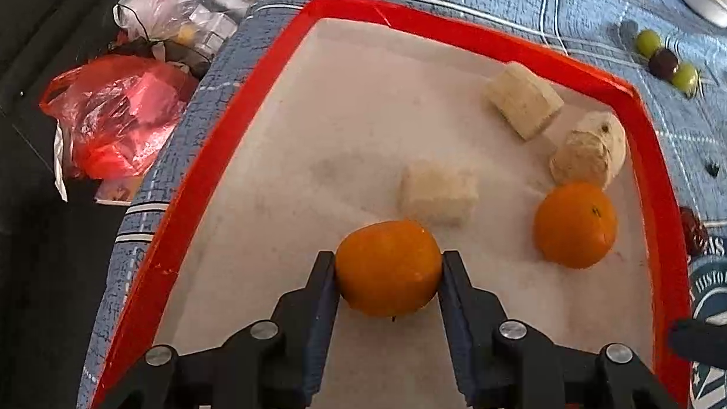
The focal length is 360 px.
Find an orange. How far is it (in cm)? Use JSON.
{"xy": [387, 266], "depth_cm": 10.2}
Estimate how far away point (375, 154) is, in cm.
15.8
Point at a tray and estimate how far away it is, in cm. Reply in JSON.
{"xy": [361, 89], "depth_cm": 17.5}
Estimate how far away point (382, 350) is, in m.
0.115
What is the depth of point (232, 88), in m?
0.173
